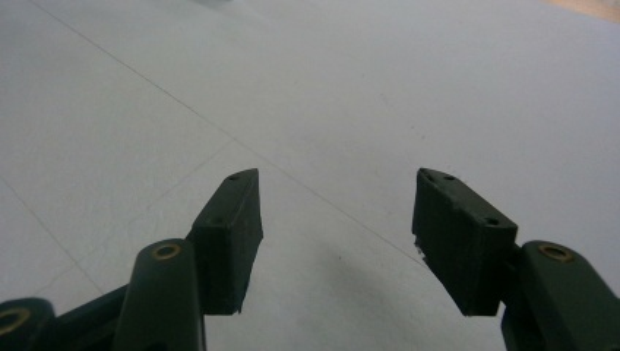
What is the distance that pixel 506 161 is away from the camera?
0.585 ft

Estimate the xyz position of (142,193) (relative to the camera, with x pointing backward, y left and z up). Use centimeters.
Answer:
(-15.6, 8.2, -0.9)

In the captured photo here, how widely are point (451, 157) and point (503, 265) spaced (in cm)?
11.9

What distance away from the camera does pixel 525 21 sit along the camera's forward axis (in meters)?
0.269

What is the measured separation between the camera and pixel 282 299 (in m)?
0.130

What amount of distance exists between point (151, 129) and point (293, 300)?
12.4cm

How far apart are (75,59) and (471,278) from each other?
26.1cm

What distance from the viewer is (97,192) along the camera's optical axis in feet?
0.508

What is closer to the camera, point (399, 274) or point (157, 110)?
point (399, 274)

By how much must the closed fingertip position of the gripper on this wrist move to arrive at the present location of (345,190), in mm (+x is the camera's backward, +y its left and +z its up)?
(-49, -10, -1)

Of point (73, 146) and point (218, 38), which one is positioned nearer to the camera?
point (73, 146)

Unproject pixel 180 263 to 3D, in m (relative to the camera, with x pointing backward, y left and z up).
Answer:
(-0.063, 0.026, -0.018)

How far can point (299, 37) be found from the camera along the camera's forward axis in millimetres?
240

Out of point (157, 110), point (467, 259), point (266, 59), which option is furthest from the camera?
point (266, 59)

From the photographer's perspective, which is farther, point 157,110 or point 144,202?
point 157,110

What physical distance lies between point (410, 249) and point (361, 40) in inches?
6.56

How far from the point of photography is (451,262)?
80 mm

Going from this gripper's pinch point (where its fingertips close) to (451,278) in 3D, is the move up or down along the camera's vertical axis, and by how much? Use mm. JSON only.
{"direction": "down", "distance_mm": 20}

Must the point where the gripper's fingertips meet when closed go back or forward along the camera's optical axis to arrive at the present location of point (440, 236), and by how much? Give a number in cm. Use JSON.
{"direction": "back", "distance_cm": 2.9}

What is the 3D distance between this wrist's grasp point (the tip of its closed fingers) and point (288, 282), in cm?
4.8

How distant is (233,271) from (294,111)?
135mm

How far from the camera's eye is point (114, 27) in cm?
23.7

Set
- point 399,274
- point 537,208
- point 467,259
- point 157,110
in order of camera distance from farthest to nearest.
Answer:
point 157,110
point 537,208
point 399,274
point 467,259

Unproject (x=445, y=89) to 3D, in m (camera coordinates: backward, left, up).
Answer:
(-0.212, -0.091, 0.057)

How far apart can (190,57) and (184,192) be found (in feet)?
0.364

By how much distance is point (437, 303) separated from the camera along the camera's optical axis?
0.132m

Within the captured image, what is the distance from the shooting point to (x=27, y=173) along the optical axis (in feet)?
0.522
